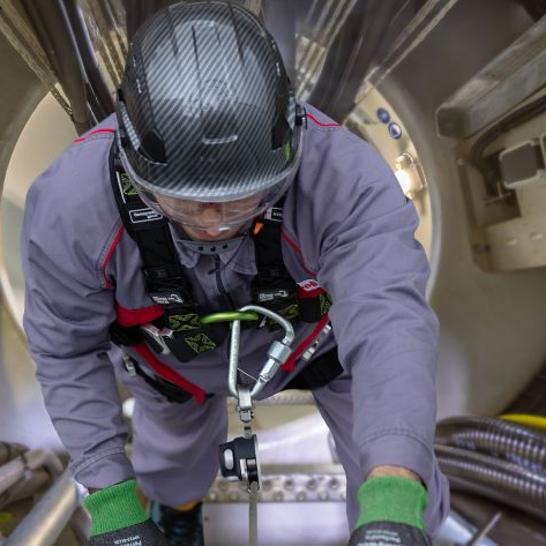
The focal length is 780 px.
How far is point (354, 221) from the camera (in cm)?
102.8
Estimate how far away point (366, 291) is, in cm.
98.6
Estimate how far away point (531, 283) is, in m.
1.766
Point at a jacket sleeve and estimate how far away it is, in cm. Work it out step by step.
Pixel: (380, 306)
Edge pixels: (345, 133), (425, 483)
Apparent size = sqrt((425 - 345)^2 + (483 - 133)^2) = 359 px
Physical size: about 45.5 cm
Distance = focal length * physical size / apparent size = 780 * 45.5 / 359 = 98.9 cm
